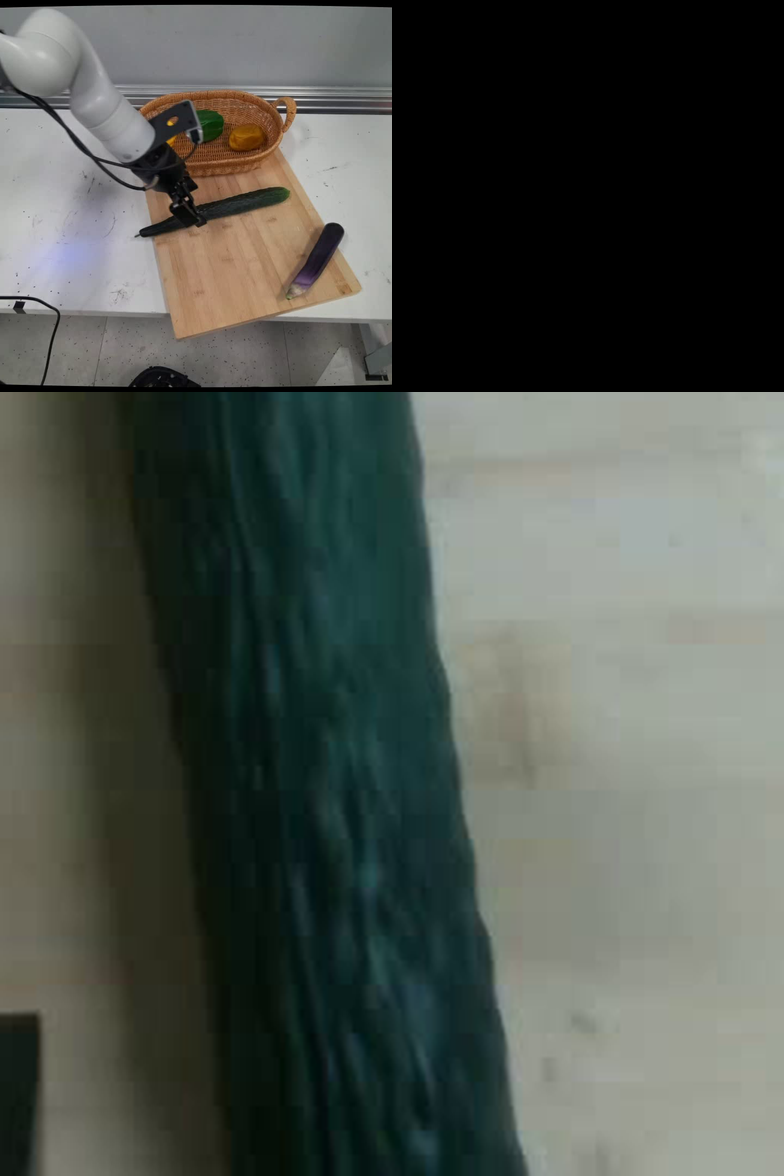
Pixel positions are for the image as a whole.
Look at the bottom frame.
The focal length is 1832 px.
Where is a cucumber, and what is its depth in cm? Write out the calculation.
Pixel: (283, 621)
Edge pixels: (172, 701), (442, 661)
Size in pixels = √((442 − 172)² + (701 − 661)²) = 273 px
True size ≈ 3.4 cm
Distance from the camera = focal length × true size / size in pixels = 1832 × 3.4 / 273 = 22.8 cm
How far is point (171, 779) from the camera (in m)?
0.26
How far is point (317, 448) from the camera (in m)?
0.23
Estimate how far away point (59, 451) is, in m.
0.27
